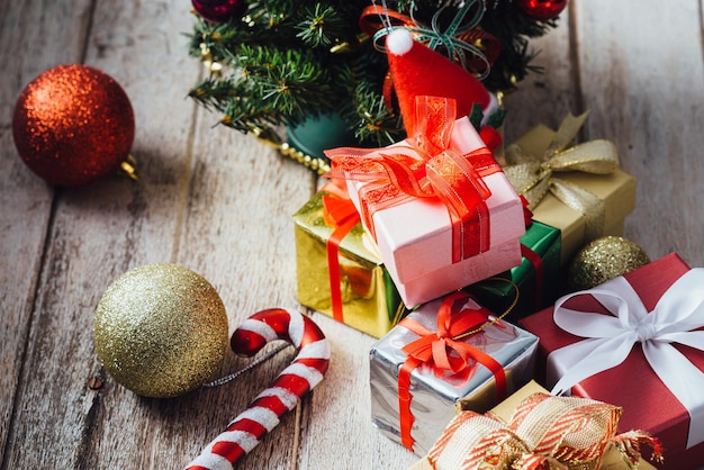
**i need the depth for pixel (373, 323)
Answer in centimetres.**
Its depth is about 68.6 centimetres.

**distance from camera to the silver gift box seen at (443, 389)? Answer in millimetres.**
It's about 602 millimetres away.

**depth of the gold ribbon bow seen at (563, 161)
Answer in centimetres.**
69.0 centimetres, roughly.

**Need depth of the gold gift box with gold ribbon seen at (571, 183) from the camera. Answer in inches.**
Estimated at 27.0 inches.

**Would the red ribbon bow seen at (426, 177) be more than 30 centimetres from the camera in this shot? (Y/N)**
Y

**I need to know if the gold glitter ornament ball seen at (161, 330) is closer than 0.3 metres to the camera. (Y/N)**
N

